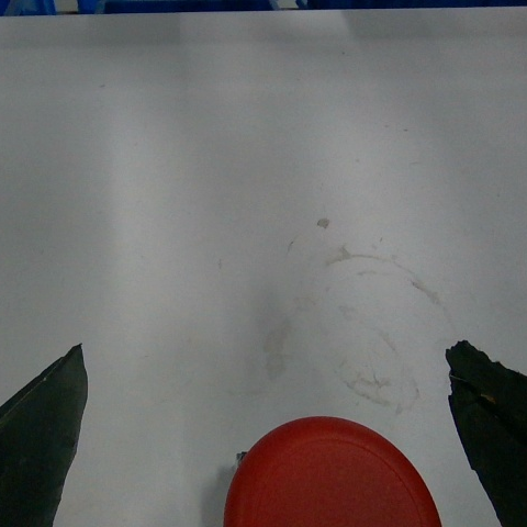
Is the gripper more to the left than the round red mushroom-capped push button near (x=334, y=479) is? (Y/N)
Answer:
Y
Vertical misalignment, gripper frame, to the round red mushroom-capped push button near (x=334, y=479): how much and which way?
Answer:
down by 2 millimetres
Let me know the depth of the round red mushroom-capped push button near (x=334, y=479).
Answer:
80 millimetres
